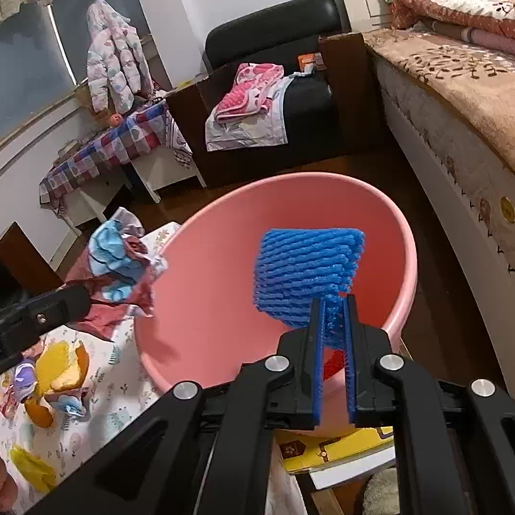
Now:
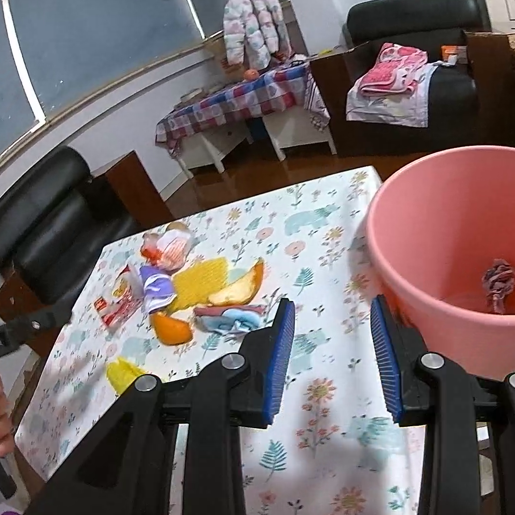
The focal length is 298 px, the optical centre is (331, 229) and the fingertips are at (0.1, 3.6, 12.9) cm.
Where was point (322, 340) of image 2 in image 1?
[127, 417]
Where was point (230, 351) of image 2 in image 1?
[75, 431]
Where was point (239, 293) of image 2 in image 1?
[74, 376]
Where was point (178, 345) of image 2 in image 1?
[48, 427]
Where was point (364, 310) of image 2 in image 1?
[147, 389]
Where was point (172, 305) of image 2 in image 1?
[37, 392]
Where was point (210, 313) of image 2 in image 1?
[54, 398]
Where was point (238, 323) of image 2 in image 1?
[68, 407]
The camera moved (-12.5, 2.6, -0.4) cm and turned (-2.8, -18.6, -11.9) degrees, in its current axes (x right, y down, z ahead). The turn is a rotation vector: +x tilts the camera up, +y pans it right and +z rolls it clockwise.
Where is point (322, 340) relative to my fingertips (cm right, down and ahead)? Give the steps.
Same point in image 1: (127, 417)
Lens distortion: too large to triangulate
Depth ~ 22.0 cm
Right of the camera ~ -0.7 cm
Down from the camera ~ 8.6 cm
Offset = (right, down, depth) - fingertips = (-0.7, 8.6, 22.0) - (0.1, 3.6, 12.9) = (-0.8, 5.0, 9.1) cm
Is that point where the fingertips would close? no
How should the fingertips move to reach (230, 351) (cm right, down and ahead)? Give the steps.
Same point in image 1: (75, 431)
Lens distortion: too large to triangulate
Depth ~ 23.5 cm
Right of the camera ~ -8.9 cm
Down from the camera ~ 10.7 cm
Offset = (right, down, depth) - fingertips = (-8.9, 10.7, 23.5) - (0.1, 3.6, 12.9) = (-9.0, 7.1, 10.6) cm
Is that point where the fingertips would close? no
